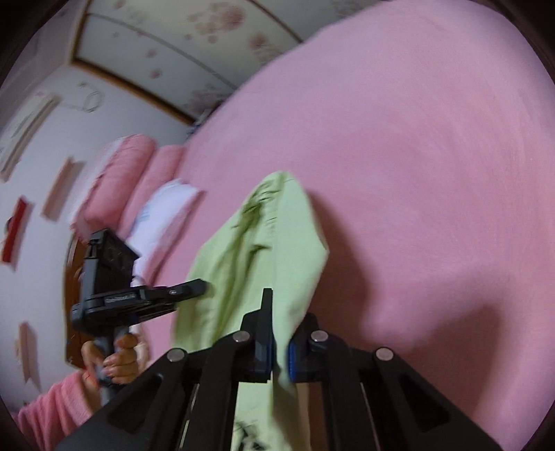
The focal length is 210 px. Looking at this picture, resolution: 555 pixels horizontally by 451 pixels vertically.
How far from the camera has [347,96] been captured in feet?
0.80

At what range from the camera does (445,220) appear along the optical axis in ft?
0.38

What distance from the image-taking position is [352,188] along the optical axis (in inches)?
7.45

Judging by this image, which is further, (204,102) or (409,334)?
(204,102)

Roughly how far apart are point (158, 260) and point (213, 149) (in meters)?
0.38

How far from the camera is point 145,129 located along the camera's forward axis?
1.55 m

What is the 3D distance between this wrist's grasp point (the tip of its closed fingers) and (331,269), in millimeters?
64

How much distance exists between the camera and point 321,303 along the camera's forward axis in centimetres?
16.9

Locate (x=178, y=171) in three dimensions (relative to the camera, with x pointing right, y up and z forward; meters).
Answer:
(-0.511, 0.341, 0.961)

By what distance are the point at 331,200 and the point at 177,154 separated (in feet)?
3.85

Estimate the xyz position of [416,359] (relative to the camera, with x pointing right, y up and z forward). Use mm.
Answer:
(89, -78, 99)

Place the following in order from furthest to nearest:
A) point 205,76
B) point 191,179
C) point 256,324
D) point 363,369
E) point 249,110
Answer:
point 205,76
point 191,179
point 249,110
point 256,324
point 363,369

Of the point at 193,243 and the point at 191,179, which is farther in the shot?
the point at 191,179

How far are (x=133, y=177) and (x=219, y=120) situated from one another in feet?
1.93

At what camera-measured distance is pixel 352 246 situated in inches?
6.66

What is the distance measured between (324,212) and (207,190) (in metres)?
0.37

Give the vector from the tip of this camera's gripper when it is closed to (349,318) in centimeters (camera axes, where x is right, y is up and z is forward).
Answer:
(5.3, -2.4, 1.7)

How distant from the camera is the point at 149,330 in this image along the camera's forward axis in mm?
490

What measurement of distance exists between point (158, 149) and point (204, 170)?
0.79 metres

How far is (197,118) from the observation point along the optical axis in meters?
1.87

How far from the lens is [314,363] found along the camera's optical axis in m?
0.07

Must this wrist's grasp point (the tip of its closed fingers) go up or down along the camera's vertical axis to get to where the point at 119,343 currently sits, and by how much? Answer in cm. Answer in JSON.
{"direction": "down", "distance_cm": 10.8}

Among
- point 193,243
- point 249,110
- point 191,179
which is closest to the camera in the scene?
point 193,243

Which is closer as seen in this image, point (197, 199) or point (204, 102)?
point (197, 199)

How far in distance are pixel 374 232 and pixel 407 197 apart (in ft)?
0.13

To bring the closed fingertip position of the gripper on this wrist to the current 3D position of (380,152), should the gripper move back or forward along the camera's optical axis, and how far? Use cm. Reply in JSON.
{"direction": "forward", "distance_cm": 4.9}

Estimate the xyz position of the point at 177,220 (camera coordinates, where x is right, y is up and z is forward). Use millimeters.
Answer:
(-274, 50, 532)
